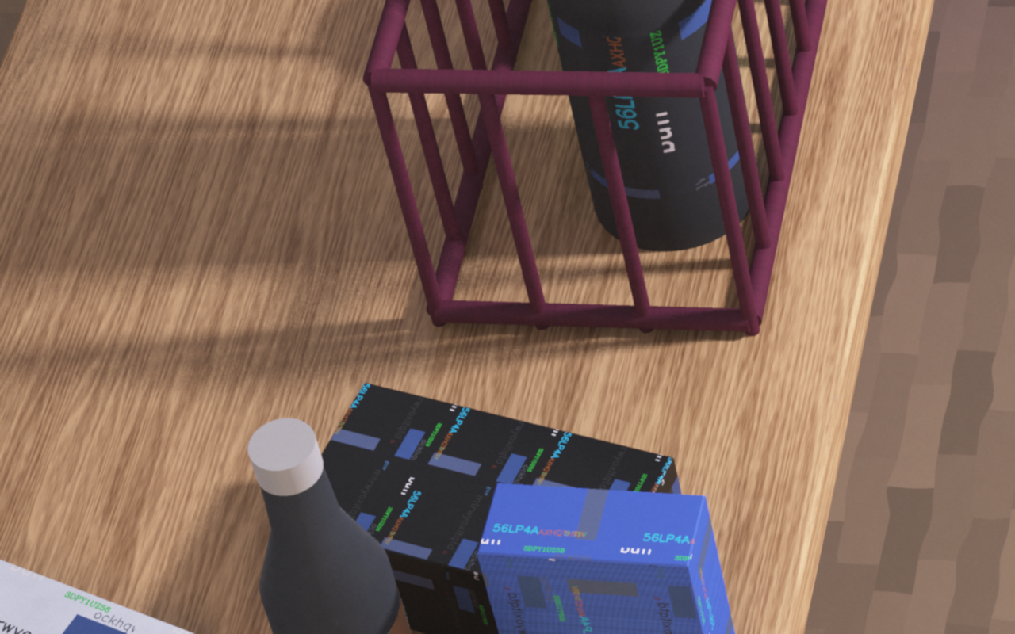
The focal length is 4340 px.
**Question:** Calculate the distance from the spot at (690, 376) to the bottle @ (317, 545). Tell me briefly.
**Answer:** roughly 33 cm

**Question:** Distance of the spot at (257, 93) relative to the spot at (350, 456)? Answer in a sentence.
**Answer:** That's roughly 34 cm.

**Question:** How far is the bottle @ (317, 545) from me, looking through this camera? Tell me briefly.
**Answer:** Close to 191 cm.

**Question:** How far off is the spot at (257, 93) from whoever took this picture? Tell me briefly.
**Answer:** Depth: 237 cm.

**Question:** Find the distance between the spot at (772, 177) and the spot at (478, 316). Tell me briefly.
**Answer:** ~17 cm

